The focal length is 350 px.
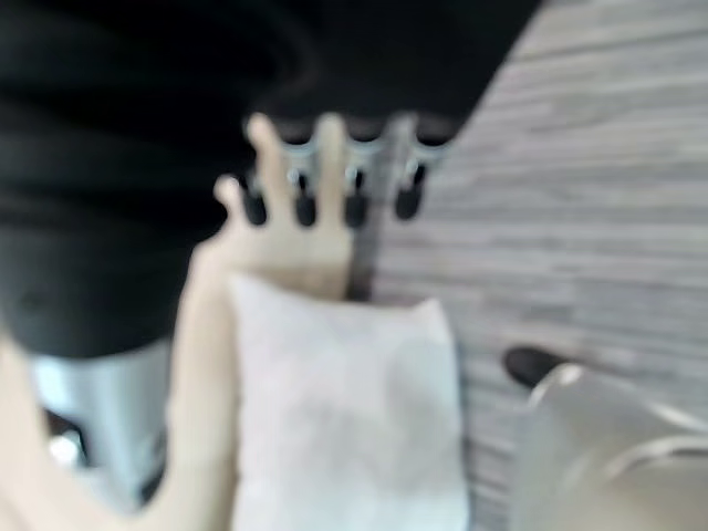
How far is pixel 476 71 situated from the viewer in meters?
0.079

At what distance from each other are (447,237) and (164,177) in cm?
64.4

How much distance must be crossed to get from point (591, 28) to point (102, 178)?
82.5 centimetres

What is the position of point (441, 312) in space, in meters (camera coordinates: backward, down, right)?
(-0.632, 0.055, 0.190)

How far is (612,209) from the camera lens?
54.1cm

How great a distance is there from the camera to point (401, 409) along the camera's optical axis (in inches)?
18.63

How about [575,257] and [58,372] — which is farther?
[575,257]

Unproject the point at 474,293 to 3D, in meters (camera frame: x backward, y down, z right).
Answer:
(-0.617, 0.020, 0.241)

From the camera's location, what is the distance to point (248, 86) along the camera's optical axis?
6.2cm

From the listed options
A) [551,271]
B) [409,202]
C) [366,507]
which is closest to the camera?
[409,202]

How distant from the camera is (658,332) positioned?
494mm

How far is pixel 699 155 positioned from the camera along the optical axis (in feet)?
1.619

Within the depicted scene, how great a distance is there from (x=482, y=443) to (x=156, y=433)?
1.934 feet

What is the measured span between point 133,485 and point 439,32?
154 millimetres

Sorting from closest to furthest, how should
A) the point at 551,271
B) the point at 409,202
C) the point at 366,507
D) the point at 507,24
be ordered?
the point at 507,24, the point at 409,202, the point at 366,507, the point at 551,271

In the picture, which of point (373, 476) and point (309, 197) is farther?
point (373, 476)

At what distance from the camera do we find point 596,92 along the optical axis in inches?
22.58

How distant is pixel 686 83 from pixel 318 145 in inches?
27.18

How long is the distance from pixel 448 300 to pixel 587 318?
0.208 m

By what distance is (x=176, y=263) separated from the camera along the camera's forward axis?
0.078 metres

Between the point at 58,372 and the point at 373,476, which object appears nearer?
the point at 58,372

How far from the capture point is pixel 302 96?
7.7 cm

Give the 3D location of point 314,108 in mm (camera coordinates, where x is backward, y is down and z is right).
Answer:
(-81, -40, -5)
